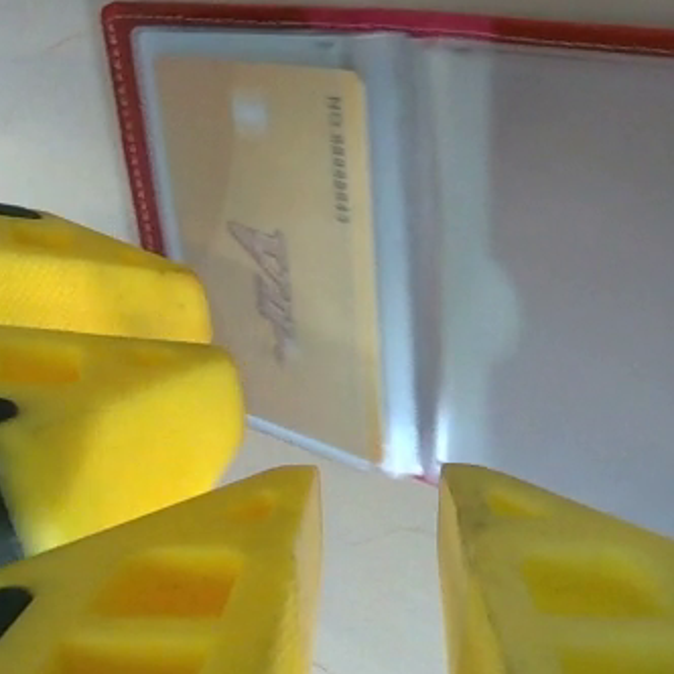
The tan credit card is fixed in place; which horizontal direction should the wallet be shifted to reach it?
Left
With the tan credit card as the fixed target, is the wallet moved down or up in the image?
Up
